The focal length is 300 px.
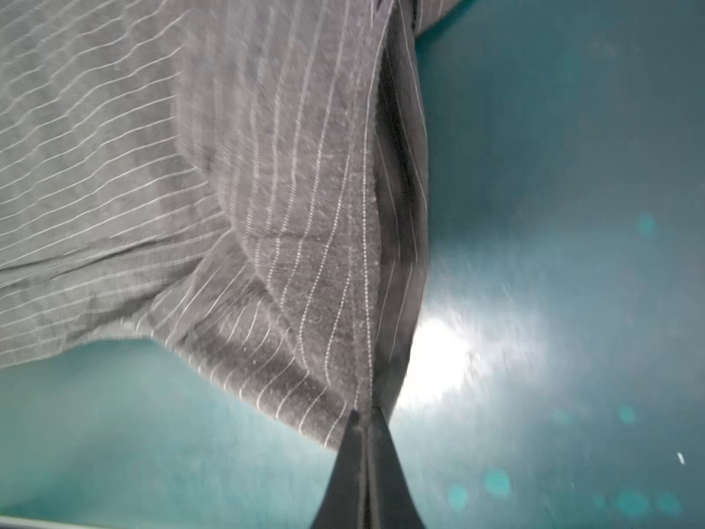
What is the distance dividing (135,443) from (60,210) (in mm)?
202

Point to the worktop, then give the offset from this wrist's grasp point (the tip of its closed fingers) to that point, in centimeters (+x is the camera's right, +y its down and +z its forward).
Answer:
[571, 184], offset (12.1, -9.0, 6.6)

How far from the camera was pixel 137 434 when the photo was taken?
277 mm

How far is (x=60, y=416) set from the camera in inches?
11.80

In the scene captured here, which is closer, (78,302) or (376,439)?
(376,439)

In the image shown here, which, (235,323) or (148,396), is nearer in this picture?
(235,323)

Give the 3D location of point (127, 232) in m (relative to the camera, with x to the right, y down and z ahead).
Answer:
(-0.166, -0.022, 0.221)

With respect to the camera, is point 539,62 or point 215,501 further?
point 215,501

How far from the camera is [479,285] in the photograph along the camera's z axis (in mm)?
182

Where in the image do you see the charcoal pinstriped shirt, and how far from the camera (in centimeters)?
(159, 159), 20.1 centimeters

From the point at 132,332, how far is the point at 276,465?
150 mm

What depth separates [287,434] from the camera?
0.235 m

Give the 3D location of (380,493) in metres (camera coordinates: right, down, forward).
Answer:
(0.006, 0.047, 0.067)

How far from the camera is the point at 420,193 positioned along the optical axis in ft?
0.533

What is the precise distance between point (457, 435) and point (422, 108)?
7.62 inches

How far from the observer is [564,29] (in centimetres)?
15.1

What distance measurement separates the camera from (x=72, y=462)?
306 mm

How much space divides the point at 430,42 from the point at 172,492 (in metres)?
0.393

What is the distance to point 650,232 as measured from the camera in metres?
0.156
